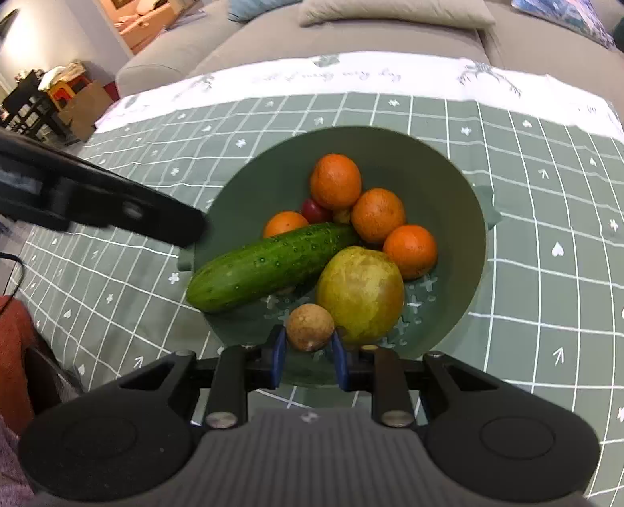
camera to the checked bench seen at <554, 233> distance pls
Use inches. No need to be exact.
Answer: 9 inches
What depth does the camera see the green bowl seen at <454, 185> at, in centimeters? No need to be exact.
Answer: 19 centimeters
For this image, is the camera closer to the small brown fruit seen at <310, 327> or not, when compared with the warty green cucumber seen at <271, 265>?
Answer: yep
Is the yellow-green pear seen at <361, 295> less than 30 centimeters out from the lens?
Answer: yep
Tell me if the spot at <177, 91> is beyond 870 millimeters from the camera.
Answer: nope
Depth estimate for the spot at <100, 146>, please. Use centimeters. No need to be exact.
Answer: 56 centimeters
